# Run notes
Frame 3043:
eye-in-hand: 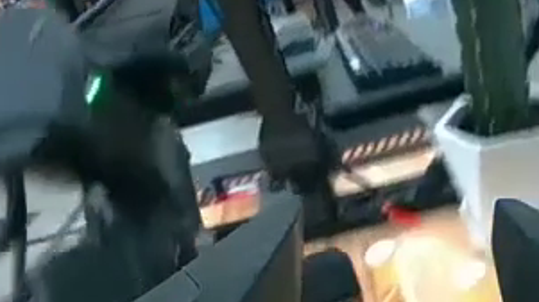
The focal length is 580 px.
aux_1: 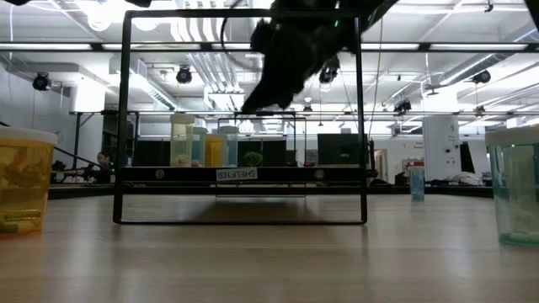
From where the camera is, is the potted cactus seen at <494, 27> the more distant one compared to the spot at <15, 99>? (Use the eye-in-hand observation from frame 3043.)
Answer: yes
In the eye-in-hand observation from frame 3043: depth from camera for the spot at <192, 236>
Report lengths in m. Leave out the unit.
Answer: 0.294
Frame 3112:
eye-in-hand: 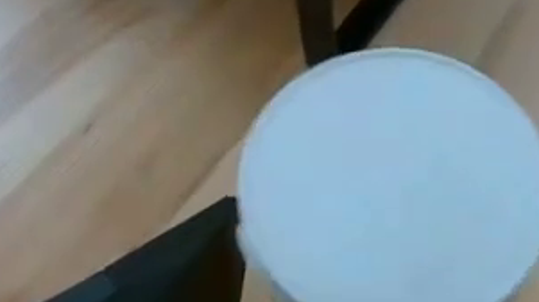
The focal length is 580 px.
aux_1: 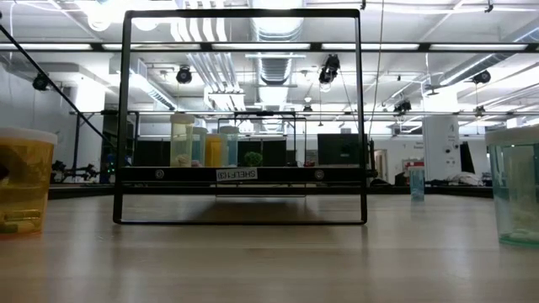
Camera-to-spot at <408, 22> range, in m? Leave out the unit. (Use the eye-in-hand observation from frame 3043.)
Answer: 1.318
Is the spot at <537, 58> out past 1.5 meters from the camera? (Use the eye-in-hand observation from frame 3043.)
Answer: no
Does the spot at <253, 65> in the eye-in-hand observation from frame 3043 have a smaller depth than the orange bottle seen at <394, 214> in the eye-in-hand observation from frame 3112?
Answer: no
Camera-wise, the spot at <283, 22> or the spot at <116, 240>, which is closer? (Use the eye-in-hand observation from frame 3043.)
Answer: spot at <116, 240>
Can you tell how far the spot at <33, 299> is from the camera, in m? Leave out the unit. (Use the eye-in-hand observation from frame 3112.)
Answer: 0.154
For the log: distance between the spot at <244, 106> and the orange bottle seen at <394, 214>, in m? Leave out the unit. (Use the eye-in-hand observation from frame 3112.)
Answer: 0.097
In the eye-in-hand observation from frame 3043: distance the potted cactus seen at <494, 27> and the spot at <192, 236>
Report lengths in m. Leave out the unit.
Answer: 0.357
